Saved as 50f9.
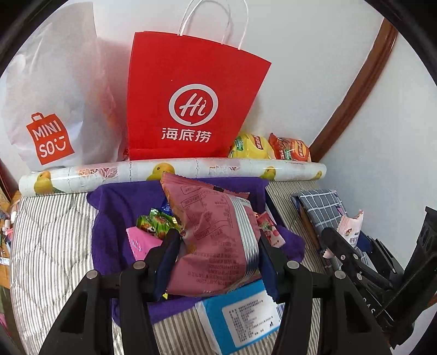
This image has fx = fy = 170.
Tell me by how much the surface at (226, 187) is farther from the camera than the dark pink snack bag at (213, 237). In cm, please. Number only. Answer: 25.4
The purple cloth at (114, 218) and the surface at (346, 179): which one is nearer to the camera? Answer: purple cloth at (114, 218)
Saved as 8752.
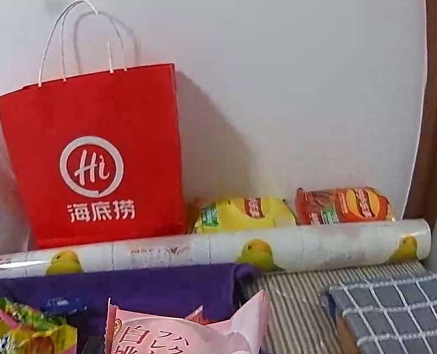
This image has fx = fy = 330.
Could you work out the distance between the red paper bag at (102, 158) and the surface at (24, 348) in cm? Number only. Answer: 24.2
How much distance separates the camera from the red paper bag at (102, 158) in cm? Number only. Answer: 39.9
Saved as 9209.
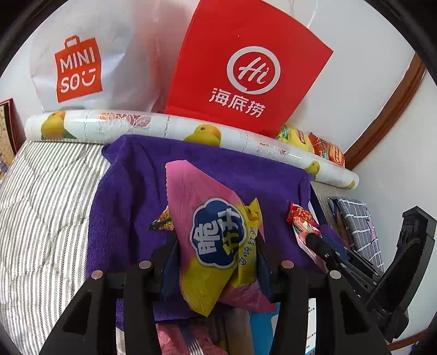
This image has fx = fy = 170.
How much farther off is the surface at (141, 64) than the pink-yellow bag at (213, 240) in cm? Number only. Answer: 8.5
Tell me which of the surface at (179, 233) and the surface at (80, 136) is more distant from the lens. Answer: surface at (80, 136)
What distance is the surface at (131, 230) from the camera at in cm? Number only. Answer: 15.7
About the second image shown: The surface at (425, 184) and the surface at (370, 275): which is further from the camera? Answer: surface at (425, 184)
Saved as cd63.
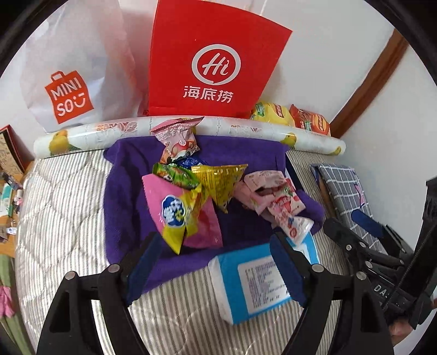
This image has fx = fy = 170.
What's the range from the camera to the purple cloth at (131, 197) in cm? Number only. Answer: 22.1
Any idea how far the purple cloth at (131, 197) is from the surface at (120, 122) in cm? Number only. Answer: 13.4
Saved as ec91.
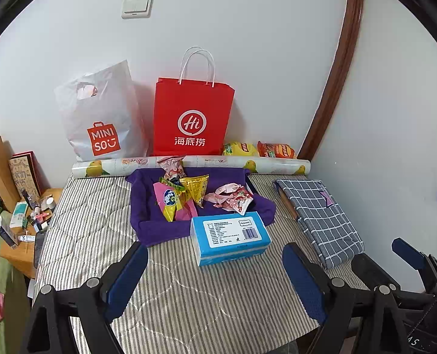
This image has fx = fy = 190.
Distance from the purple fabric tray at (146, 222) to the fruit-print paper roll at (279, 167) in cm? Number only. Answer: 50.2
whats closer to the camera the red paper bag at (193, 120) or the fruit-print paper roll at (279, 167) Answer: red paper bag
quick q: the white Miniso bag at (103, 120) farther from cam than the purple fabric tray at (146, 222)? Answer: yes
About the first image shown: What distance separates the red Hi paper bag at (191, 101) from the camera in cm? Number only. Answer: 24.8
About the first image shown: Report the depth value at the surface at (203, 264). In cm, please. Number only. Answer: 8.5
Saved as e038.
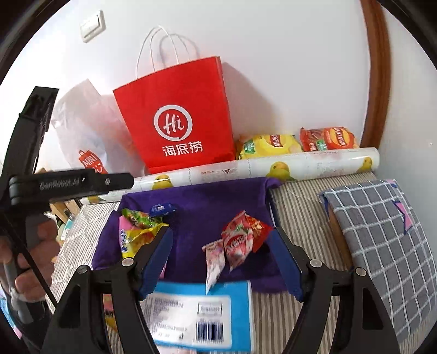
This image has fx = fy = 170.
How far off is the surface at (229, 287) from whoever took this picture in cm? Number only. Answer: 16.4
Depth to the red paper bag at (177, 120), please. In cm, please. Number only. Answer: 31.2
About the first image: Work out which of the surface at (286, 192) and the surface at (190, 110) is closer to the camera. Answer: surface at (190, 110)
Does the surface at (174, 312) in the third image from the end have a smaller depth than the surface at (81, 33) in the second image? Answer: yes
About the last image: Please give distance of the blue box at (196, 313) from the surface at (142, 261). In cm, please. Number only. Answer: 12.3
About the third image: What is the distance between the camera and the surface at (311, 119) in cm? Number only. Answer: 40.8
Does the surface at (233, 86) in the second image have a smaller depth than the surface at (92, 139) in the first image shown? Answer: no
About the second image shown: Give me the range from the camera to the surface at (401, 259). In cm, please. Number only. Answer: 44.7
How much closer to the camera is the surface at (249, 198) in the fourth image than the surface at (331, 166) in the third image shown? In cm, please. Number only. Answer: 9.1
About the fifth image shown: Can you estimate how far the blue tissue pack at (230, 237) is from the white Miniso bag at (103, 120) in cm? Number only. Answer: 43.3
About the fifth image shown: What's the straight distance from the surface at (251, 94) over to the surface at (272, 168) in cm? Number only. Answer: 28.5
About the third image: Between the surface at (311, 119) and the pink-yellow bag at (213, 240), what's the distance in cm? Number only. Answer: 49.2
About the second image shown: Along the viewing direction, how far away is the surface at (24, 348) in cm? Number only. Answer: 23.7
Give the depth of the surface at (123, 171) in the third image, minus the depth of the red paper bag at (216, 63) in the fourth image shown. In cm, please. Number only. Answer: -6.3
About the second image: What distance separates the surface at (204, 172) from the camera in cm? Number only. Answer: 55.0
